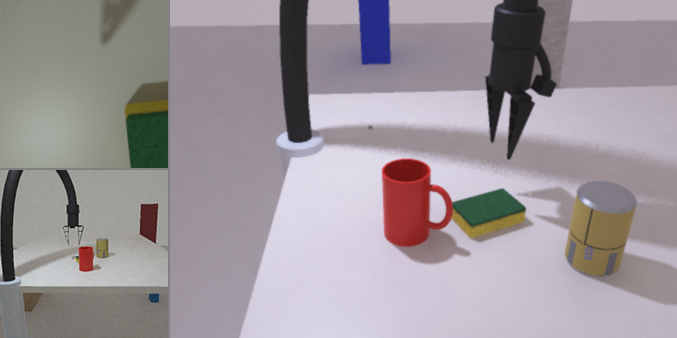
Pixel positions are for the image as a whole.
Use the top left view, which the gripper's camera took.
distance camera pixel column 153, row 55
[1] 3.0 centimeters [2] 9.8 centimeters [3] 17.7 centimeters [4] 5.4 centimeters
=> 3
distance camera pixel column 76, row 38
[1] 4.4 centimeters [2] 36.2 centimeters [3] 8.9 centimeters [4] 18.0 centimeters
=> 4
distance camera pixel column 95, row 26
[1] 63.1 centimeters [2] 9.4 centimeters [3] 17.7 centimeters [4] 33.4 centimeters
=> 3
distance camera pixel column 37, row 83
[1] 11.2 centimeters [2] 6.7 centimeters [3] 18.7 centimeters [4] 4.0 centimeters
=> 3
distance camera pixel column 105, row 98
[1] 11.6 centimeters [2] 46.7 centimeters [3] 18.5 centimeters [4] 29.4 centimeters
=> 3
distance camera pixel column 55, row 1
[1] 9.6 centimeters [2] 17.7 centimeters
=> 2
